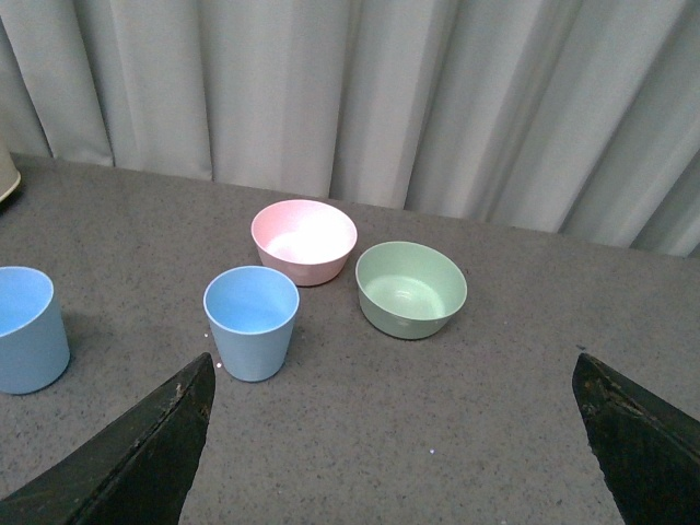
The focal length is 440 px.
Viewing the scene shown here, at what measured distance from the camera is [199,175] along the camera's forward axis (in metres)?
0.63

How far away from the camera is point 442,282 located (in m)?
0.49

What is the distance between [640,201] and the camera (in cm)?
62.0

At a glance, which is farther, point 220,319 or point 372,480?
point 220,319

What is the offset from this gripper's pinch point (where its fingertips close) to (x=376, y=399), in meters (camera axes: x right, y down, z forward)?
(0.016, 0.097, 0.293)

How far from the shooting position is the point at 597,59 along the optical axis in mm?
522

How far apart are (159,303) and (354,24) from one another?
389 mm

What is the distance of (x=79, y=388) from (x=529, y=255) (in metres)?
0.55

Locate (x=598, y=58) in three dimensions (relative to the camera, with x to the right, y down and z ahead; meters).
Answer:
(0.300, -0.253, 0.520)

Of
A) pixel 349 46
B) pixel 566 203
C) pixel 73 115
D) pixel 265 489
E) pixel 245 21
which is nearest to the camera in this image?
pixel 265 489

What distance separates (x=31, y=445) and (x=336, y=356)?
25.1cm

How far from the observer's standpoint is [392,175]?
0.61 meters

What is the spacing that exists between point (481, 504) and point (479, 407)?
0.09 metres

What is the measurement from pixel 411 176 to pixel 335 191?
0.12m

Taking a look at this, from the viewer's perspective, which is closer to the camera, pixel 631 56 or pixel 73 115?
pixel 631 56

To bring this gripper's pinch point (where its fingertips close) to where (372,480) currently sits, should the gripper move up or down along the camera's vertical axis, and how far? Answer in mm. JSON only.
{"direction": "down", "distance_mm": 143}

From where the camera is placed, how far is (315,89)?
533mm

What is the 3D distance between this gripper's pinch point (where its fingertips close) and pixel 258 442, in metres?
0.28

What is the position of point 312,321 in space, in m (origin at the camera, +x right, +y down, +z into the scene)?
(-0.040, 0.055, 0.452)

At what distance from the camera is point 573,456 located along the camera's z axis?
376 mm

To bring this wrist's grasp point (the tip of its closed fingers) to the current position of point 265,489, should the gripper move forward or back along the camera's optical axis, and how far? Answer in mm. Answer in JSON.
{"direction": "forward", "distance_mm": 222}

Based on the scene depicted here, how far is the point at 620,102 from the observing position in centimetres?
53.1

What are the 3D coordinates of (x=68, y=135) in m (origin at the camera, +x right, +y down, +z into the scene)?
(-0.386, -0.182, 0.591)

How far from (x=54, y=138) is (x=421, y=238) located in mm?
525

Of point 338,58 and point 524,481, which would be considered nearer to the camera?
point 524,481

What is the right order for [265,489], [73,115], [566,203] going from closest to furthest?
[265,489] < [73,115] < [566,203]

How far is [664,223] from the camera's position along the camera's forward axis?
0.66 m
